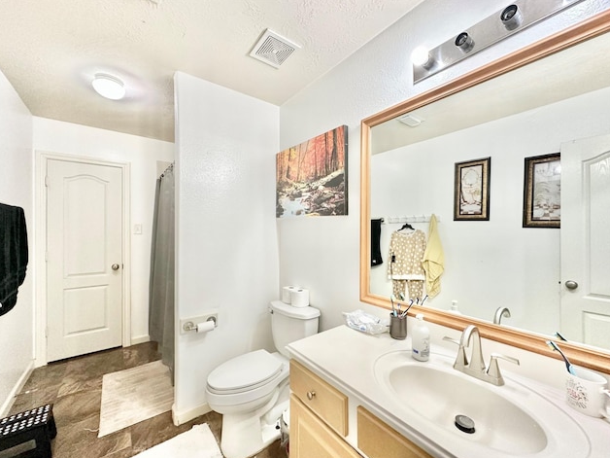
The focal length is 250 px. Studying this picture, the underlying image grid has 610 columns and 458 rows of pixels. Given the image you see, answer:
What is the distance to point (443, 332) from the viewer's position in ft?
3.52

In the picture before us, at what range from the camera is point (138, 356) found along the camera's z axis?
2.56m

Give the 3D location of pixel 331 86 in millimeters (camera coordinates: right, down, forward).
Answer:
(174, -928, 1642)

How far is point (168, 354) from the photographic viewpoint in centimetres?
188

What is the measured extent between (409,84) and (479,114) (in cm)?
37

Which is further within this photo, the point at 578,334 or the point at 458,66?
the point at 458,66

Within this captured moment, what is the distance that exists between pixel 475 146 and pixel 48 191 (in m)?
3.44

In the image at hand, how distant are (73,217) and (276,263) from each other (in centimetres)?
217

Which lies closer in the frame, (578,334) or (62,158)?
(578,334)

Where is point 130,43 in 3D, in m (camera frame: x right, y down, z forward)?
(-0.97, -1.04, 1.41)

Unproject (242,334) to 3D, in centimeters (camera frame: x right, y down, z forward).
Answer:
(-48, 80, 192)

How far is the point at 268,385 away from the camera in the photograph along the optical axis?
1.44 meters

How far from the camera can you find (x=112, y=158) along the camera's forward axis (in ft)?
8.85

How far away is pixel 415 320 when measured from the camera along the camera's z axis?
115 cm

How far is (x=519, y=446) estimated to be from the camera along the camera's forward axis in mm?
700

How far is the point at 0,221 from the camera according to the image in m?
1.55

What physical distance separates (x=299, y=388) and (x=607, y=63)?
1.50 metres

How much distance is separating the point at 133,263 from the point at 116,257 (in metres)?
0.17

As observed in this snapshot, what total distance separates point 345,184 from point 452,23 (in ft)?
2.74

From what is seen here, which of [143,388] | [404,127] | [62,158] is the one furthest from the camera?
[62,158]

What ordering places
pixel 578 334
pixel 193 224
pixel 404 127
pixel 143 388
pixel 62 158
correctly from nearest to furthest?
pixel 578 334 → pixel 404 127 → pixel 193 224 → pixel 143 388 → pixel 62 158

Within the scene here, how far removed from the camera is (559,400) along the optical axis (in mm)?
740

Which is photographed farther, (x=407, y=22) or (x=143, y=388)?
(x=143, y=388)
